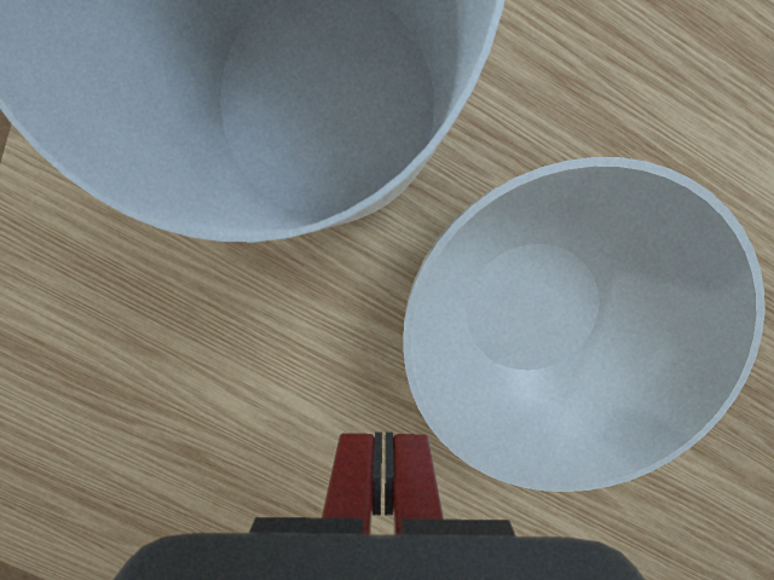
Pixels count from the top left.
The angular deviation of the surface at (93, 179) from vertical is 1 degree.
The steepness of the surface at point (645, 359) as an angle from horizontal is 50 degrees.
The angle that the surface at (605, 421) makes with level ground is 60 degrees.
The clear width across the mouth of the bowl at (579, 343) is 12 cm.
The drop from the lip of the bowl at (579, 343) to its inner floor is 4 cm.
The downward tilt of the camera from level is 77 degrees.
